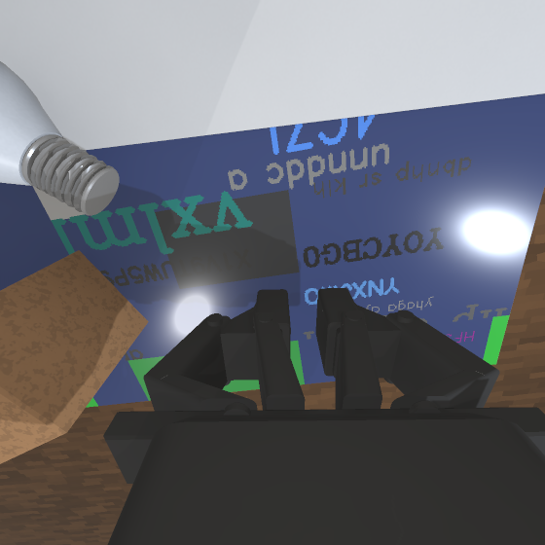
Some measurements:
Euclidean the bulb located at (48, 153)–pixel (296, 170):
7 cm
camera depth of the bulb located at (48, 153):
7 cm
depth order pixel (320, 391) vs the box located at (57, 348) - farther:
pixel (320, 391)
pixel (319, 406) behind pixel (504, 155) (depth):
134 cm
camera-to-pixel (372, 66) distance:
8 cm
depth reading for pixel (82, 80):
8 cm
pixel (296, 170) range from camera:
9 cm
